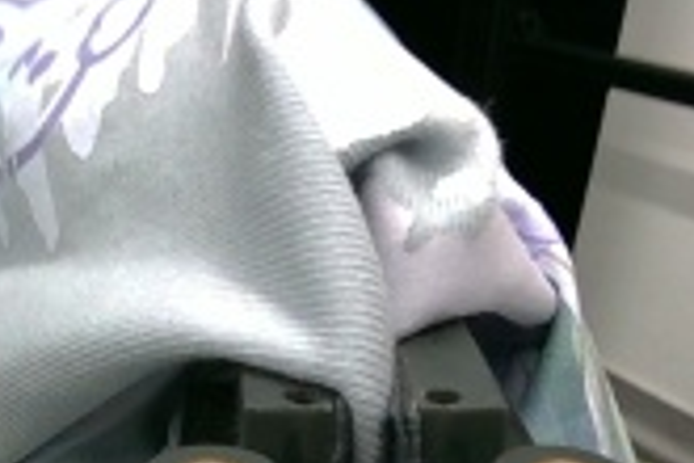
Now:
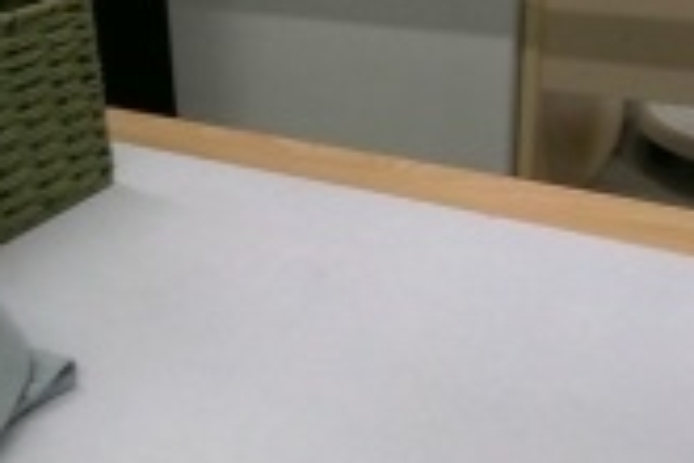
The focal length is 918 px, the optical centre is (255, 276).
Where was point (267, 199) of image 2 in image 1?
out of view
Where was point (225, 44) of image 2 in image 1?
[630, 236]
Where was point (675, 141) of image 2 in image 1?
out of view
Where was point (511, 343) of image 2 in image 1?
out of view
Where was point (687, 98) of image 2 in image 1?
out of view
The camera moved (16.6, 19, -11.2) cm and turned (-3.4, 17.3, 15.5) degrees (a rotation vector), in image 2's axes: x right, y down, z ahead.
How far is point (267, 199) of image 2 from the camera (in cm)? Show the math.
In image 1: out of view, so can't triangulate
Depth ≈ 52.7 cm
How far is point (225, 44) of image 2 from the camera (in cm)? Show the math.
In image 1: (630, 236)
Lens distortion: small
Without the rotation = (630, 236) rotated by (3.4, -17.3, -15.5) degrees = (309, 129)
Disparity in y = 129 − 44 = 85 px
Pixels from centre = 129 − 276 = -147 px
Depth = (focal length × move down − pixels from centre × move ahead) ÷ disparity = (918 × 19 − (-147) × (-11.2)) ÷ 85 = (17442 − 1646.4) ÷ 85 = 15795.6 ÷ 85 = 185.8 cm
